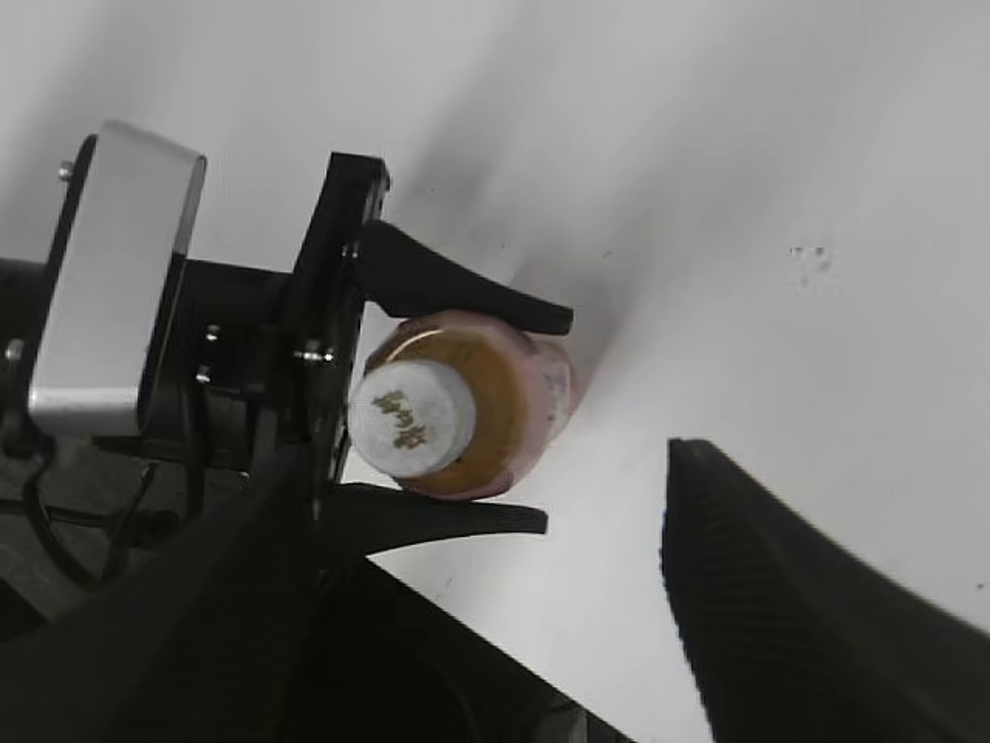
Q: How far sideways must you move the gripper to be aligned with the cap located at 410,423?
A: left by 1.8 cm
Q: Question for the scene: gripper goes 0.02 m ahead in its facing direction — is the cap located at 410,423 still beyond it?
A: yes
